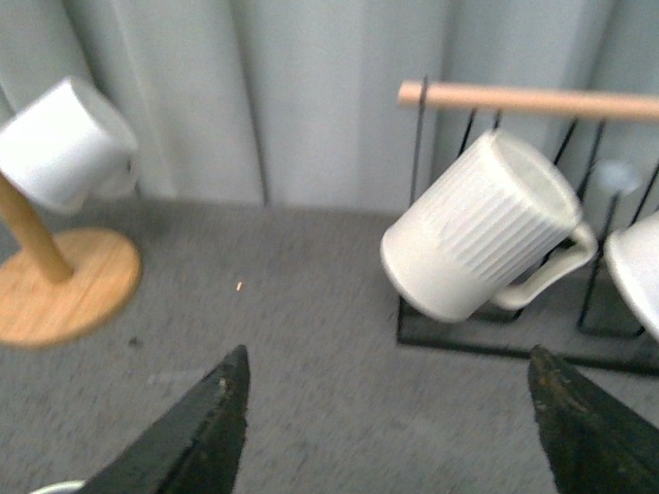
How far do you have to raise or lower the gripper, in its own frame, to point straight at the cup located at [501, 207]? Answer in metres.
down: 0.033
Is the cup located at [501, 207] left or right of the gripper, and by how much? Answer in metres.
right: 0.074
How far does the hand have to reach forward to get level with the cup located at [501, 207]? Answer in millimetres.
149
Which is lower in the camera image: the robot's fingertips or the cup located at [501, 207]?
the robot's fingertips
